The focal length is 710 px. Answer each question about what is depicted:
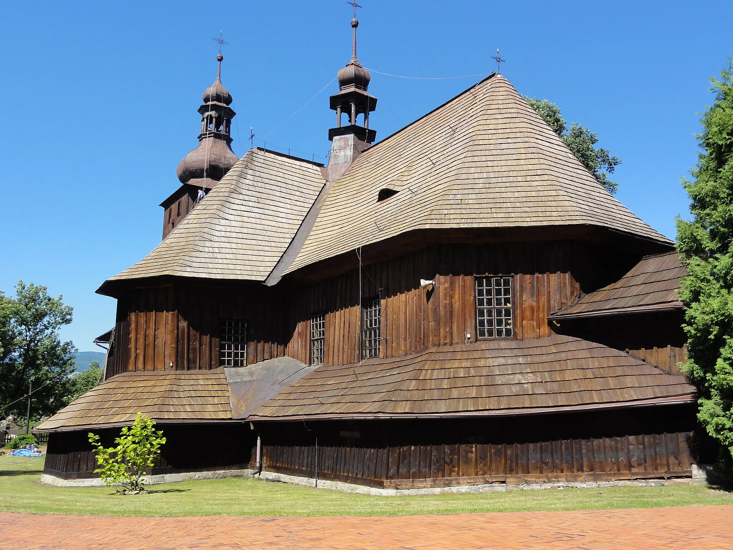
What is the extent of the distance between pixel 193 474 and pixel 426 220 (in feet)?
32.7

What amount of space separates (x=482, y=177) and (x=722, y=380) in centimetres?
796

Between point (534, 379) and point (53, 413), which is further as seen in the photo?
point (53, 413)

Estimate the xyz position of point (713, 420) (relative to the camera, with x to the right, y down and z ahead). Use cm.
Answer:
(613, 257, 1258)

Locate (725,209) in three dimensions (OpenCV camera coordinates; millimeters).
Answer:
(6652, -1217, 13203)

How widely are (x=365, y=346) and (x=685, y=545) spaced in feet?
39.1

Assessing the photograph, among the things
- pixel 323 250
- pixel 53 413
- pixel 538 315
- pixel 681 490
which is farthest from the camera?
pixel 53 413

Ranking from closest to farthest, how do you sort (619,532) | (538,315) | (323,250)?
(619,532) < (538,315) < (323,250)

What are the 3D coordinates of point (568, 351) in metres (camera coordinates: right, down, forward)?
(4.43, 1.67, 15.63)

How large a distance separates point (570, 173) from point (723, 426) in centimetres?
821

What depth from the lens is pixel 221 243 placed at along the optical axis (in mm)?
23891

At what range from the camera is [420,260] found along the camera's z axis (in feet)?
58.3

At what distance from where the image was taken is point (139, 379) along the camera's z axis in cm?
2161

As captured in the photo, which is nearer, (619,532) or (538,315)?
(619,532)

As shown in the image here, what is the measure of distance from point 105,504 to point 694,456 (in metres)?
11.7

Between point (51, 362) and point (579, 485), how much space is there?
1279 inches

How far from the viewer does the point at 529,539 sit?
8.81 metres

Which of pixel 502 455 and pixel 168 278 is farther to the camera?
pixel 168 278

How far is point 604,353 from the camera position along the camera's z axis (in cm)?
1533

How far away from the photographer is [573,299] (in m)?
16.7

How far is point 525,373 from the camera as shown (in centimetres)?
1533

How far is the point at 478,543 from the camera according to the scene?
8.70 metres

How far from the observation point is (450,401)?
49.0 feet
